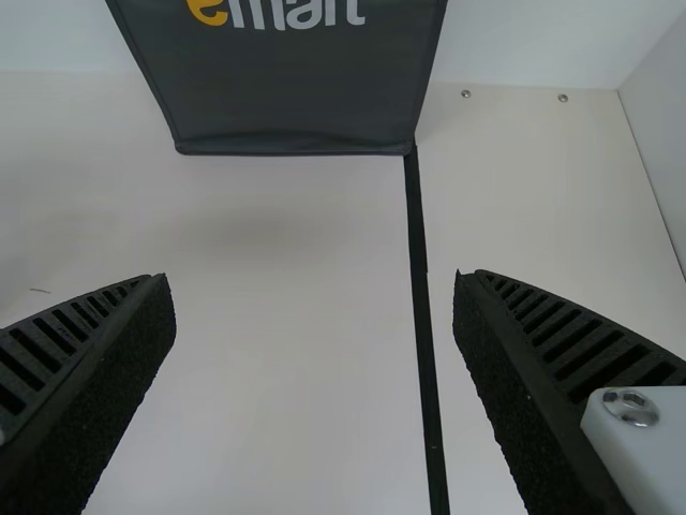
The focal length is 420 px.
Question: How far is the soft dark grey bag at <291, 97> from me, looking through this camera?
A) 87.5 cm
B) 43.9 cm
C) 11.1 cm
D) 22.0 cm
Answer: B

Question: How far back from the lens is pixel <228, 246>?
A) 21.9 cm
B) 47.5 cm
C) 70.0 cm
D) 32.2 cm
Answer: B

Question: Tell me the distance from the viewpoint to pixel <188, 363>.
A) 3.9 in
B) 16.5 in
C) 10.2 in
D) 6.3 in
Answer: B

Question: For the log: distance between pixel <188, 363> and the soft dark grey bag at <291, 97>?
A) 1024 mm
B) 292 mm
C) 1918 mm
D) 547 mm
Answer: B

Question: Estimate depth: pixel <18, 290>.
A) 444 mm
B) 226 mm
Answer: A

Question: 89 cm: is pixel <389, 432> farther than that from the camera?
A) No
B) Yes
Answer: A

